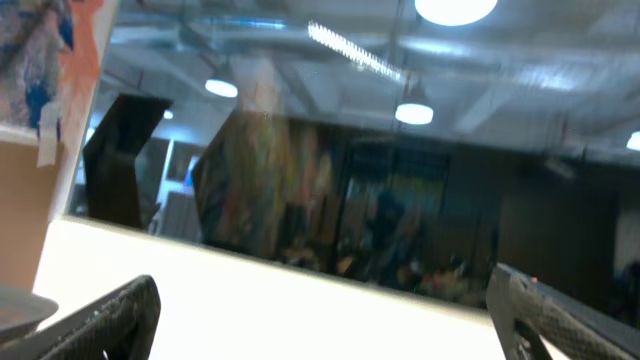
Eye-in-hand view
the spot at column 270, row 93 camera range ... 105.1 centimetres.
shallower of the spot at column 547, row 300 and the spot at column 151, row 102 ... The spot at column 547, row 300.
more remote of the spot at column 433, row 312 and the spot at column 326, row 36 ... The spot at column 326, row 36.
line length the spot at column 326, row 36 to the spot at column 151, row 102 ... 64.2 centimetres.
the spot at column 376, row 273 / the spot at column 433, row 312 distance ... 18.6 centimetres.
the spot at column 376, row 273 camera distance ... 89.8 centimetres.
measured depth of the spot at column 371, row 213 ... 93.3 centimetres.
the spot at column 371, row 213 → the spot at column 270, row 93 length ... 50.0 centimetres.
